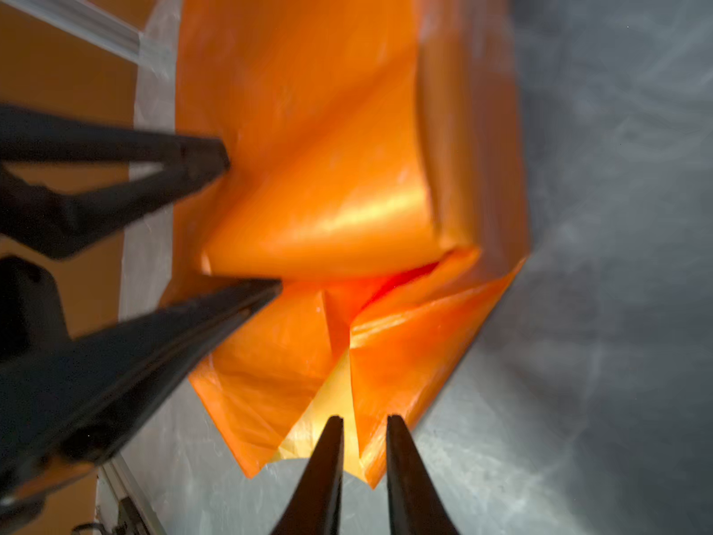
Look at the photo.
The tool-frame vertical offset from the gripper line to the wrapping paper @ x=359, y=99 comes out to 8.8 centimetres up.
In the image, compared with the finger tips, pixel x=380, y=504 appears lower.
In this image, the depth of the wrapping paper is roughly 6.5 centimetres.
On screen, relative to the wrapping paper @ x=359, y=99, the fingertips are lower.
